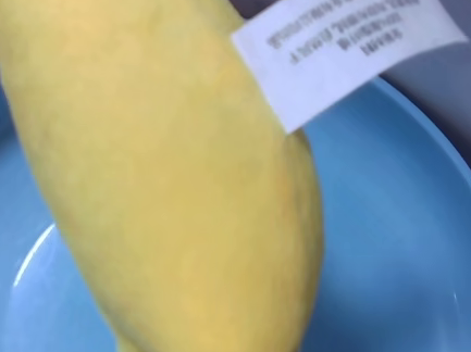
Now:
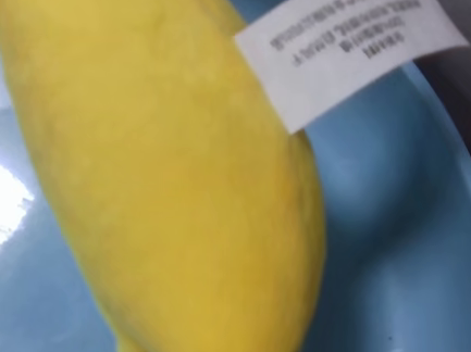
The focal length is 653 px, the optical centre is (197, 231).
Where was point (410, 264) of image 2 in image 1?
[451, 307]
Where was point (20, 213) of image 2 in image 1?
hidden
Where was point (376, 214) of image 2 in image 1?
[426, 267]
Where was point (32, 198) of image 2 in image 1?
hidden
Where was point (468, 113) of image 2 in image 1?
out of view
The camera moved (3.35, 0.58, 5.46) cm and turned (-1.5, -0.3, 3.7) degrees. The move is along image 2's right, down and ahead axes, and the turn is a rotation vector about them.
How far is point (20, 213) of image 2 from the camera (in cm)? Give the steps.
Same point in image 1: hidden, so can't triangulate
Depth by eye ~ 18.2 cm
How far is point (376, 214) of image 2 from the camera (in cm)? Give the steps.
Same point in image 1: (426, 267)
Lens distortion: small
Without the rotation = (426, 267) rotated by (1.5, 0.3, -3.7) degrees = (431, 235)
Disparity in x = 431 - 376 = 55 px
Pixels from centre = 431 - 197 = 234 px
Depth = (focal length * move right - pixels from centre * move ahead) / disparity = (653 * 3.35 - 234 * 5.46) / 55 = (2187.55 - 1277.64) / 55 = 909.91 / 55 = 16.5 cm
